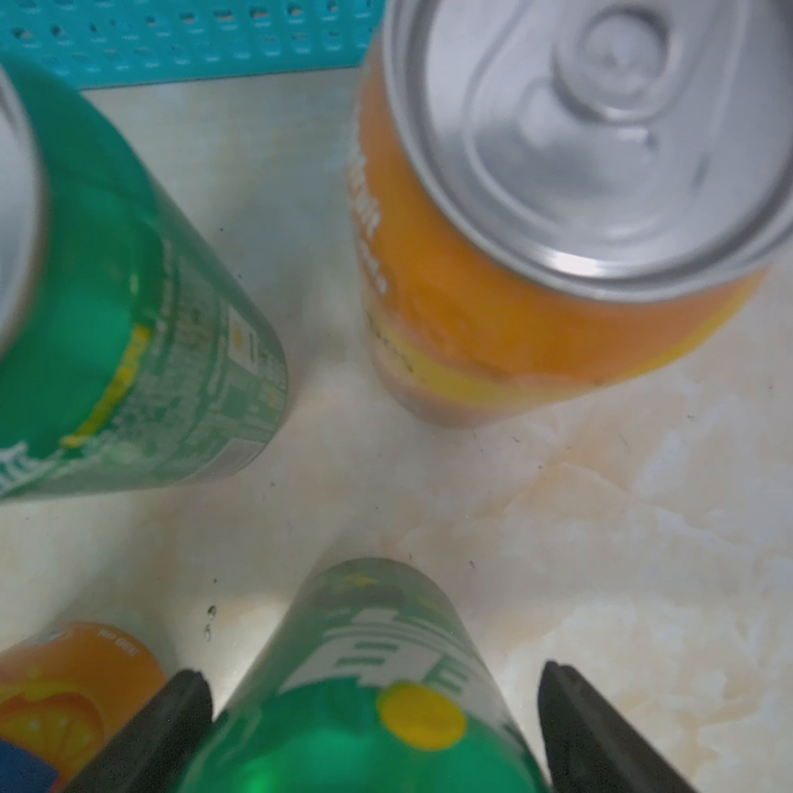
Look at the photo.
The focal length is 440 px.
sideways move to the green can at (x=9, y=334): 4.1 centimetres to the left.
sideways move to the teal basket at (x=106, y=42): 8.8 centimetres to the left.
sideways move to the orange can at (x=595, y=155): 2.2 centimetres to the right.
hand-cam up/down offset from the gripper's centerline to the orange can at (x=595, y=155): 9.0 centimetres up.
the teal basket depth along approach from the jaw tips: 11.3 centimetres.
